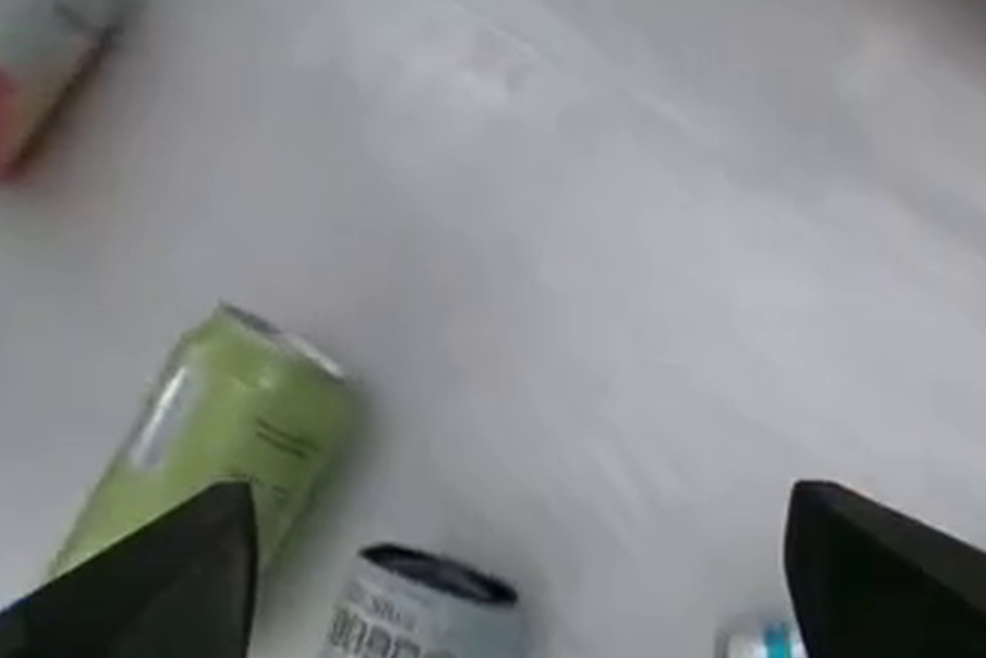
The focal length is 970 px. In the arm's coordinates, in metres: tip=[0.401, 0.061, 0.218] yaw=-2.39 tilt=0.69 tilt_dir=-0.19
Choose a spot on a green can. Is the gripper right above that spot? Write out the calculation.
Green can: at (251, 401)
Spot straight below the gripper: (776, 539)
Gap right in the image ≈ -0.149 m
Gap up in the image ≈ 0.044 m
Image right, in the arm's axes = (cos(yaw), sin(yaw)) = (cos(-2.39), sin(-2.39)) = (-0.731, -0.683)
Image up, in the arm's axes = (-sin(yaw), cos(yaw)) = (0.683, -0.731)
Move = gap right × image right + gap up × image up = -0.149 × (-0.731, -0.683) + 0.044 × (0.683, -0.731) = (0.139, 0.070) m
New position = tip + move = (0.401, 0.061) + (0.139, 0.070) = (0.540, 0.131) m
Length of the move = √(0.139² + 0.070²) = 0.156 m
Lined up (within 0.02 m)? 0.156 ≥ 0.02, so no
